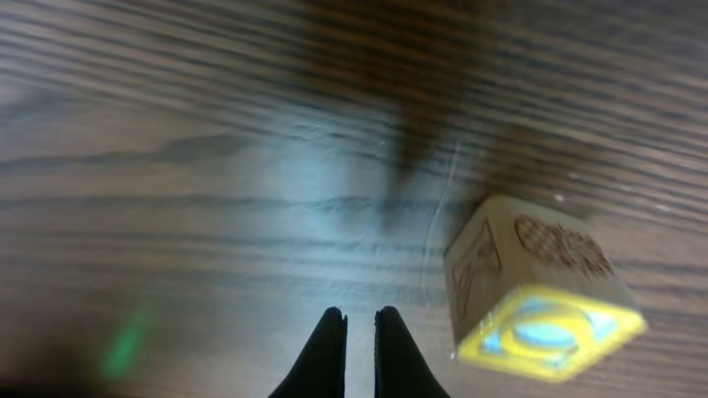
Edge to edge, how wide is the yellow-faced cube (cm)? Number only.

4.1

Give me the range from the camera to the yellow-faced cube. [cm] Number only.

7.4

